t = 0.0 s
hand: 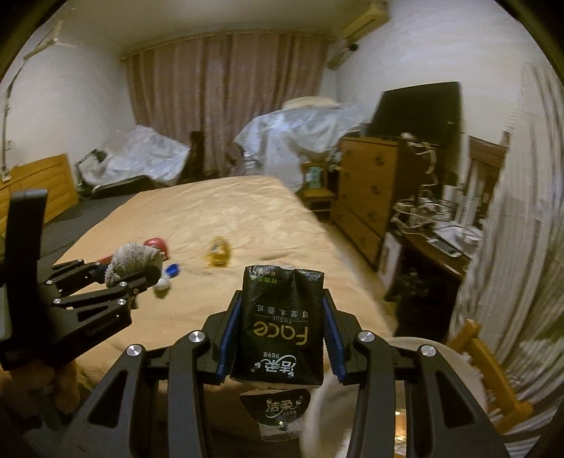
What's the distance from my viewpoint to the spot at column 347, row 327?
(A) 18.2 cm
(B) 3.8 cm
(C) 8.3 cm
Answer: (C)
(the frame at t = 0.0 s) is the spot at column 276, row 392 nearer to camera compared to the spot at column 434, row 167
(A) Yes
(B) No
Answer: (A)
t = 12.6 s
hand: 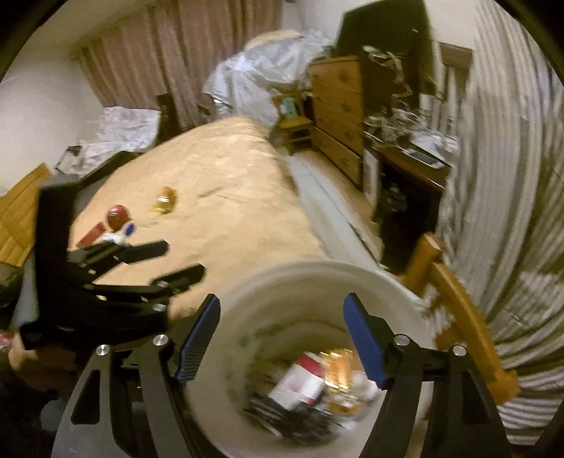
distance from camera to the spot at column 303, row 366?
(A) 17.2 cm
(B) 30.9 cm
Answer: (B)
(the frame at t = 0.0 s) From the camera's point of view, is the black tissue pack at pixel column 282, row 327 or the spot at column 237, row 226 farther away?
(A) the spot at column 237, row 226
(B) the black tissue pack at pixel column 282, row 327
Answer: (A)
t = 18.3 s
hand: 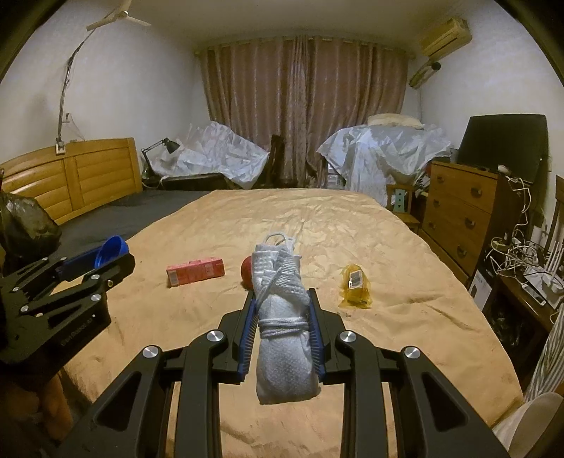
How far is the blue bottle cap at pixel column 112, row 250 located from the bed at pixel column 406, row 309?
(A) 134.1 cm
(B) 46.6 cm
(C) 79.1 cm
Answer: (B)
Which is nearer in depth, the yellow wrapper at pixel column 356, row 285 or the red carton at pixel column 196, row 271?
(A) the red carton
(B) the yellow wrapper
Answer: (B)
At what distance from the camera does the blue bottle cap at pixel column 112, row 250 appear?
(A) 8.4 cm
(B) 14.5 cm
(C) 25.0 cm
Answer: (B)
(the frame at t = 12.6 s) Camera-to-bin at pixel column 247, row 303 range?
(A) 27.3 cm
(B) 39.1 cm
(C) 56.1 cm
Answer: (A)
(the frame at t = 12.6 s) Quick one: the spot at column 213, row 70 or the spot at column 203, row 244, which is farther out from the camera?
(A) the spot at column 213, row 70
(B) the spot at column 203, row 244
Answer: (A)
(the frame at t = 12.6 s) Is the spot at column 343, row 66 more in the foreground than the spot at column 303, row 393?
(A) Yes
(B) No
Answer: (B)
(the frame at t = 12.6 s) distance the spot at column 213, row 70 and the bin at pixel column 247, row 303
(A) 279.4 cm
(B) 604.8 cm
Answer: (A)
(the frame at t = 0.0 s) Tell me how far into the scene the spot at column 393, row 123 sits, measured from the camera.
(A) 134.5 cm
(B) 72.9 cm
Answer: (A)
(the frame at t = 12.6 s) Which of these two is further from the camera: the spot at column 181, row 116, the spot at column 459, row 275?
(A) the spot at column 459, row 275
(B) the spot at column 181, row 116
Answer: (B)
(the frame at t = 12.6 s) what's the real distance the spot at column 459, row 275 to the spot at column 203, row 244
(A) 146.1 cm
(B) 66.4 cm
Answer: (B)
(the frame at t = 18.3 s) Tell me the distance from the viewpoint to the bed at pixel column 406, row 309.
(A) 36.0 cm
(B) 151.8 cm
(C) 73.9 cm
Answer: (A)
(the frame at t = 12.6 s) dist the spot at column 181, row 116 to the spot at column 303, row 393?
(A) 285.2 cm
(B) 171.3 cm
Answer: (A)
